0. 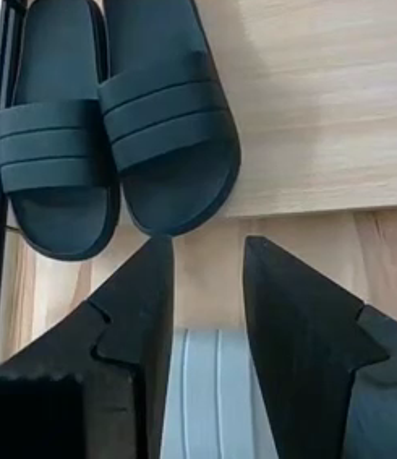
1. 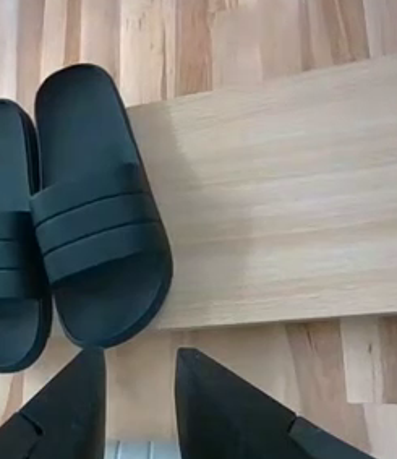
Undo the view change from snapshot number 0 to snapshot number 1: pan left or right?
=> Left
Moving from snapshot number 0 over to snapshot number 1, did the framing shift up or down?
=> Up
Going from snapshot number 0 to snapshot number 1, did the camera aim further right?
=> Yes
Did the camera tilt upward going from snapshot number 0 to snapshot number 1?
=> Yes
